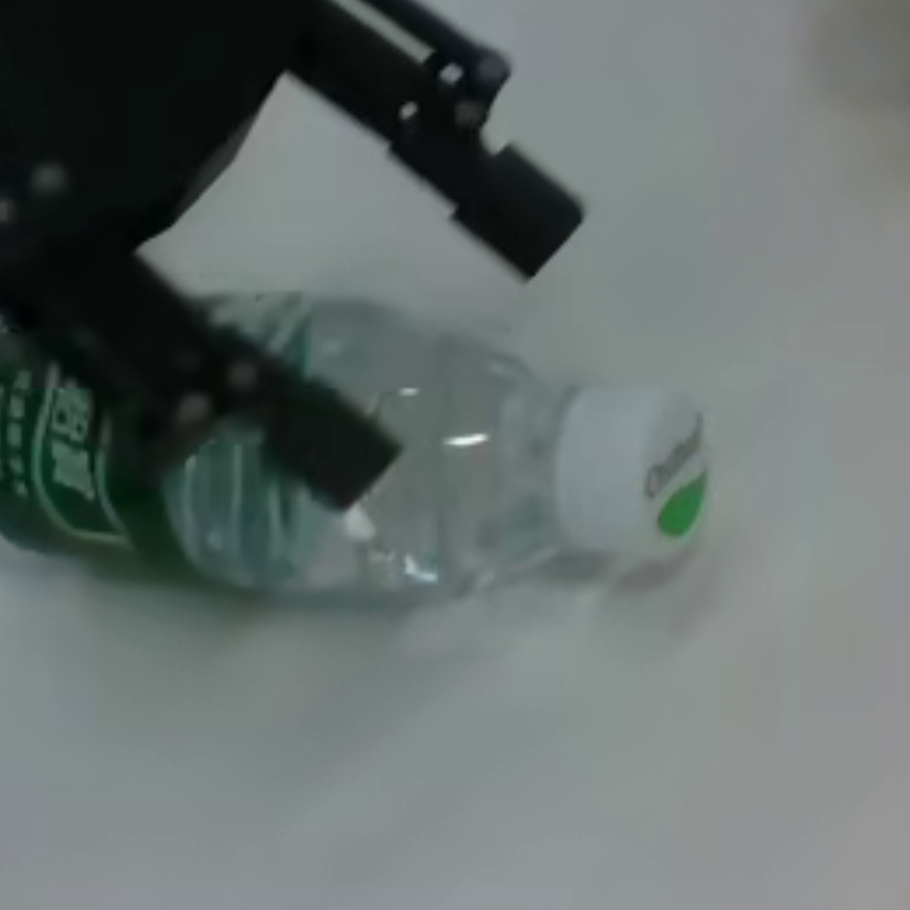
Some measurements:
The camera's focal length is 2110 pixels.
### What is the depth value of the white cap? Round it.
38 cm

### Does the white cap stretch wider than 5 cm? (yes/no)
No

